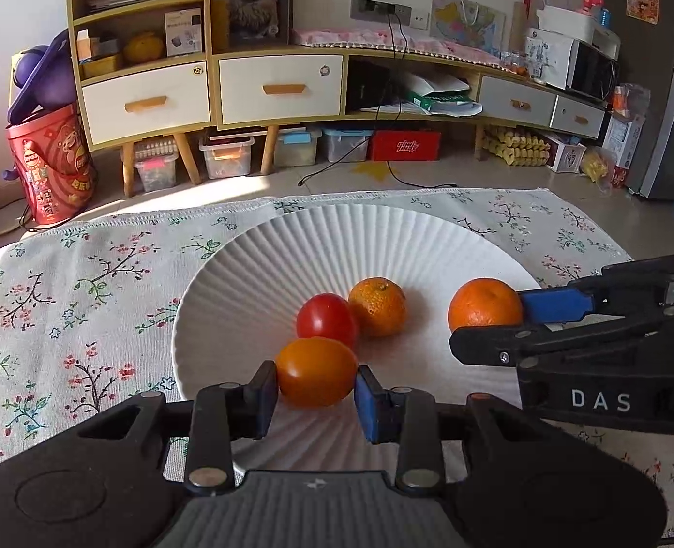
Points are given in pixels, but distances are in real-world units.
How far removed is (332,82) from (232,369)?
3.292ft

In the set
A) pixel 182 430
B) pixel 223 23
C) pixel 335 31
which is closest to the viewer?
pixel 182 430

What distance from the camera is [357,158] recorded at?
1216mm

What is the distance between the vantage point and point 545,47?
1.188 meters

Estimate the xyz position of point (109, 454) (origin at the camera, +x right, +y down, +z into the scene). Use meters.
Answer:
(-0.046, 0.037, 0.056)

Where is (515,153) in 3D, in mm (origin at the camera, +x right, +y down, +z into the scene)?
(773, -523, 1359)

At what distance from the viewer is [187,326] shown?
16.5 centimetres

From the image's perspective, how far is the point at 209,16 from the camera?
0.721 metres

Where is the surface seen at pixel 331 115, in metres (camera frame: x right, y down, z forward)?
(-0.011, -0.484, 1.030)

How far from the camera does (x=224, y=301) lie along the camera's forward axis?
0.191 metres

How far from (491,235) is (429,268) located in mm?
136

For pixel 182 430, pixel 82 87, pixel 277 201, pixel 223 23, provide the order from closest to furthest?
pixel 182 430 < pixel 277 201 < pixel 82 87 < pixel 223 23

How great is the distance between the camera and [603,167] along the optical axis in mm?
1410

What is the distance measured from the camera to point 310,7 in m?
0.996

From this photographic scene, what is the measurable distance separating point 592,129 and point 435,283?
1.884m

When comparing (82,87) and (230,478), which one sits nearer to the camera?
(230,478)

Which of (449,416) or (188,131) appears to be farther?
(188,131)

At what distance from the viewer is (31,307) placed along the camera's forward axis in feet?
0.648

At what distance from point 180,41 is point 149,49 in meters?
0.097

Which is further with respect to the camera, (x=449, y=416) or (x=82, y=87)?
(x=82, y=87)

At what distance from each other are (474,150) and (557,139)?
0.506m

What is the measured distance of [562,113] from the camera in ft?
4.233

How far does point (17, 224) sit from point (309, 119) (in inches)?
40.28
